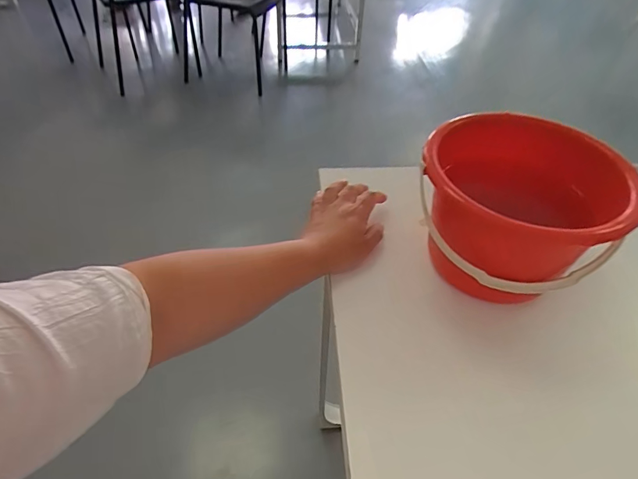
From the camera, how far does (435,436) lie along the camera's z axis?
0.738 m

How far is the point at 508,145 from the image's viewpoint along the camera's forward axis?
450mm

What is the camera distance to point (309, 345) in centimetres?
101.0

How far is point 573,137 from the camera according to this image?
0.423 meters

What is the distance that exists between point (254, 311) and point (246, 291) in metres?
0.021

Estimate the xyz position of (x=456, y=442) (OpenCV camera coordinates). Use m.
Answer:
(0.235, 0.345, 0.729)

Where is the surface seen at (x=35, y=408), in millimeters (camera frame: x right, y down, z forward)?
(-154, 91, 228)

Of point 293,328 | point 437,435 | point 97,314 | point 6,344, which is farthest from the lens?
point 293,328

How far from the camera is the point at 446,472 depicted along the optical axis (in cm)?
72.4

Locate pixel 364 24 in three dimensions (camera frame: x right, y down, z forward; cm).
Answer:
(25.4, -119.2, 233.9)

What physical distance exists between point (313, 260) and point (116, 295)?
0.198 meters

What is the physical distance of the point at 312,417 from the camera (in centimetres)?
106.5

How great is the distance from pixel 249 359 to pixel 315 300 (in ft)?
0.830

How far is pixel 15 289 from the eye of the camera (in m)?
0.257

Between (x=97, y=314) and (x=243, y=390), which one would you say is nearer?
(x=97, y=314)

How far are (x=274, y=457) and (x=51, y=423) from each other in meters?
0.956

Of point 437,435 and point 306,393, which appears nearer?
point 437,435

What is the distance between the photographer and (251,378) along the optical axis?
1.058m

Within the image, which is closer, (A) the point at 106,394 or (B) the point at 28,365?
(B) the point at 28,365

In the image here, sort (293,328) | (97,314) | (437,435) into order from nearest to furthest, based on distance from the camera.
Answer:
(97,314), (437,435), (293,328)

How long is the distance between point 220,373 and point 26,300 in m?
0.864

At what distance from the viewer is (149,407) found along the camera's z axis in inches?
42.39

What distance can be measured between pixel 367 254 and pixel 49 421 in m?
0.318
